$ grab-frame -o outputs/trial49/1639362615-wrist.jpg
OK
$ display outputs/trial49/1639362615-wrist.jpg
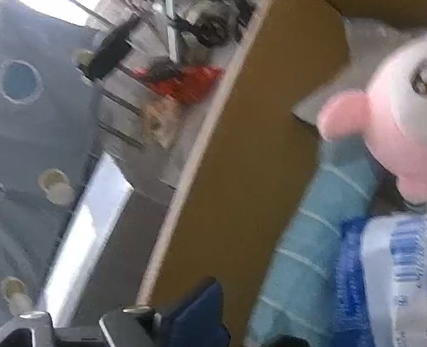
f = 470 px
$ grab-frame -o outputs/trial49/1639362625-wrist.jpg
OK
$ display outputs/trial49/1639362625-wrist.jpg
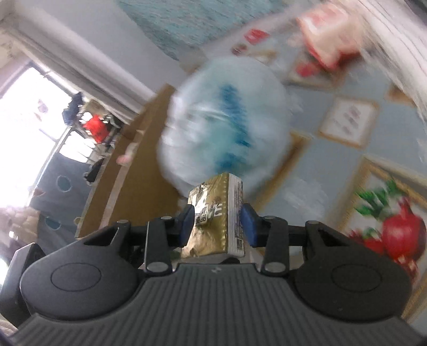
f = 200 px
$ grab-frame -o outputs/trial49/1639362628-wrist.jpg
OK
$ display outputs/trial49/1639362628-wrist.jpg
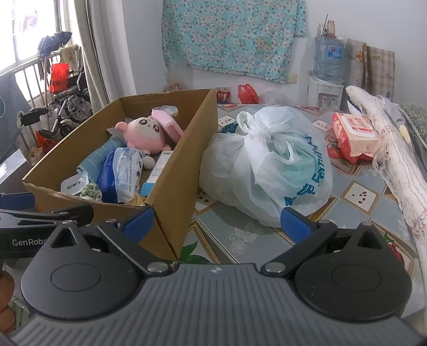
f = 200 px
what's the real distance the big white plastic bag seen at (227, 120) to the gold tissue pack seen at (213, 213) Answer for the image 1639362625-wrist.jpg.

0.12m

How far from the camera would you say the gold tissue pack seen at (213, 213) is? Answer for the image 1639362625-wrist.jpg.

0.13m

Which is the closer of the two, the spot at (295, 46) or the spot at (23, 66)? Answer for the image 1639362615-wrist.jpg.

The spot at (295, 46)

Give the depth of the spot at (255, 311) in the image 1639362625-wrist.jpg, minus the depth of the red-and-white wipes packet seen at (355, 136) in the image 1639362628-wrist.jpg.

-0.32m

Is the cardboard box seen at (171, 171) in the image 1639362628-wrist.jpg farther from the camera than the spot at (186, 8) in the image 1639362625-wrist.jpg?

No

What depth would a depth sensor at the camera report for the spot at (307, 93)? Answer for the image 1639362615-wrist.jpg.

0.33m

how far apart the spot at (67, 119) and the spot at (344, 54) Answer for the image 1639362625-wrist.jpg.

2.80m

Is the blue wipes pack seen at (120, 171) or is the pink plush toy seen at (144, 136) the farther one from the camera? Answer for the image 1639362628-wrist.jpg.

The pink plush toy

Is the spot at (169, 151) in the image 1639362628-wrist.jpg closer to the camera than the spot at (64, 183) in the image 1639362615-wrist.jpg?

Yes

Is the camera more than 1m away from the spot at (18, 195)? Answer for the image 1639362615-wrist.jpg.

Yes

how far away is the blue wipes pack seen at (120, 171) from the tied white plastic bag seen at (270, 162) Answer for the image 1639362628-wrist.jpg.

0.28m

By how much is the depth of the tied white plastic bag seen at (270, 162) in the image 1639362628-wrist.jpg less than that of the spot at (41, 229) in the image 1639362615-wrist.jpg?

1.95m

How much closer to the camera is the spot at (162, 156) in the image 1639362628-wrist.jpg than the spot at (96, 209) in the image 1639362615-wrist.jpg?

0.83m

